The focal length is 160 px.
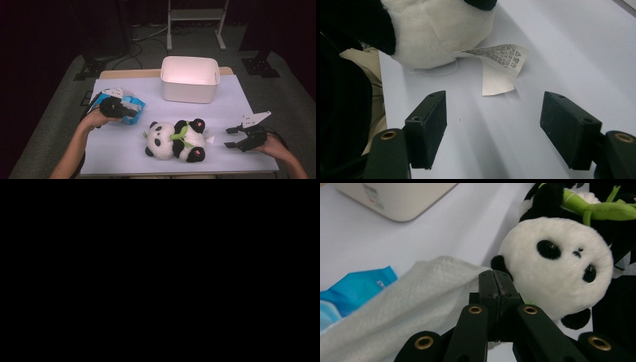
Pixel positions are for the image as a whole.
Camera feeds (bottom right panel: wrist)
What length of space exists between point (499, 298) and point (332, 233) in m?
0.29

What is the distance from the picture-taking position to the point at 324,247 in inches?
9.10

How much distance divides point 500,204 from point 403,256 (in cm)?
22.8

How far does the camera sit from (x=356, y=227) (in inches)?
10.08

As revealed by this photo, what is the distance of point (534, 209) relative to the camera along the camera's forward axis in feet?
0.72

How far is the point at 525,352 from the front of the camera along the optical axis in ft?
0.22

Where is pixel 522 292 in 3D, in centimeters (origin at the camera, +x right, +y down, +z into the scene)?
(5.1, 2.4, 18.8)

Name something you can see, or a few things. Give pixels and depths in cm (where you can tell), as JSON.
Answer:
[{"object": "white wipe", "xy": [412, 306]}, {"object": "blue packet", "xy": [357, 289], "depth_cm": 14.9}]

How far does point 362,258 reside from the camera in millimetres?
233

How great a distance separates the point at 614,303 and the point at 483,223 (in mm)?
326

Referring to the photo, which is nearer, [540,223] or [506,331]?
[506,331]

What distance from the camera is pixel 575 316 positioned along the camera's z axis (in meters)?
0.18

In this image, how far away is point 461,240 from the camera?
28.2cm

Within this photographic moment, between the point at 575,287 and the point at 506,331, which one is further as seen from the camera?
the point at 575,287

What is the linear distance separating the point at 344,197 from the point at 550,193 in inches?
13.26

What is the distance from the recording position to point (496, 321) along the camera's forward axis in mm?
80

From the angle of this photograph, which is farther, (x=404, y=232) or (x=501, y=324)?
(x=404, y=232)

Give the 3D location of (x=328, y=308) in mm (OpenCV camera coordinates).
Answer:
(-124, 30, 133)
